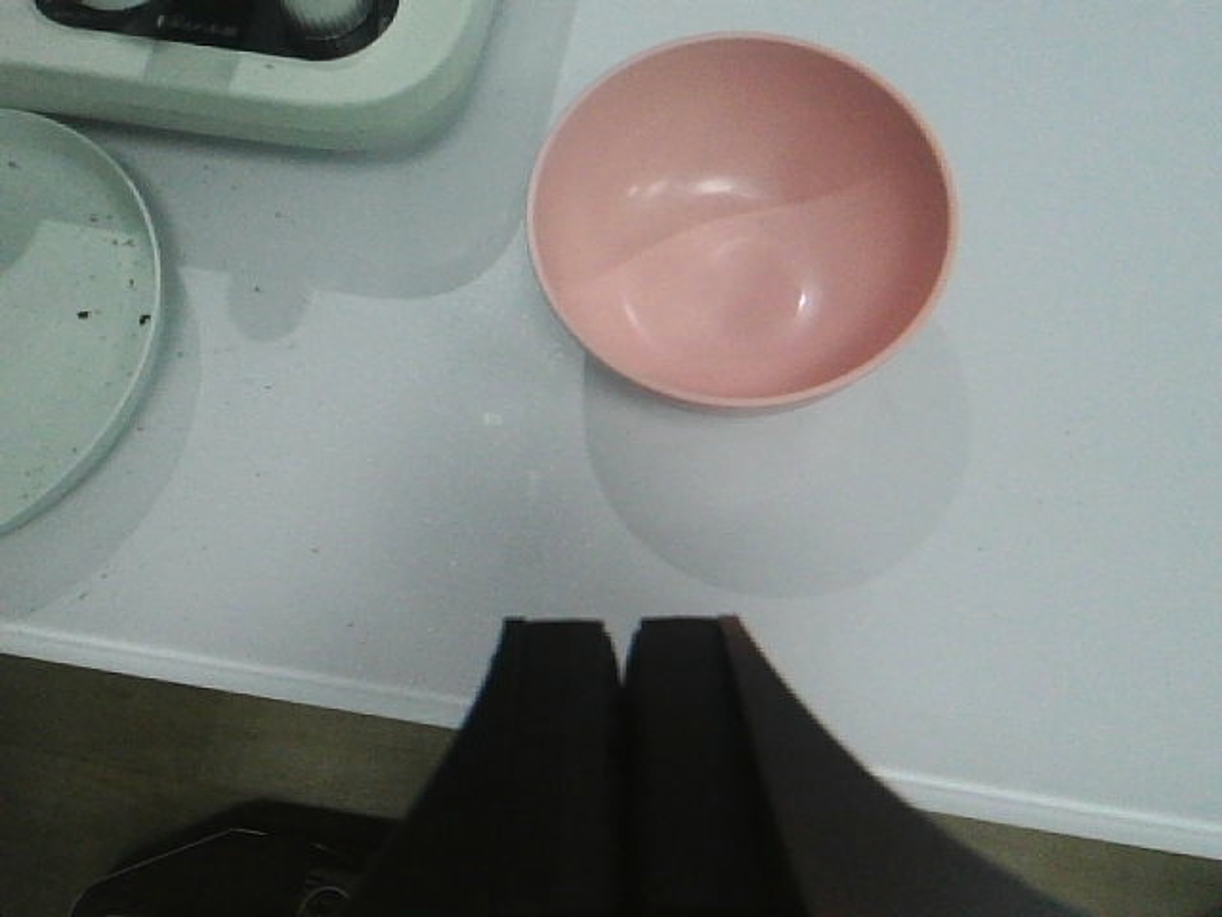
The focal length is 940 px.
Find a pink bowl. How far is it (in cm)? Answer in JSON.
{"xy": [739, 218], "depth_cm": 35.0}
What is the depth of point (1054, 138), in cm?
37.0
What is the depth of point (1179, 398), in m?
0.333
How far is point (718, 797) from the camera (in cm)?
8.0
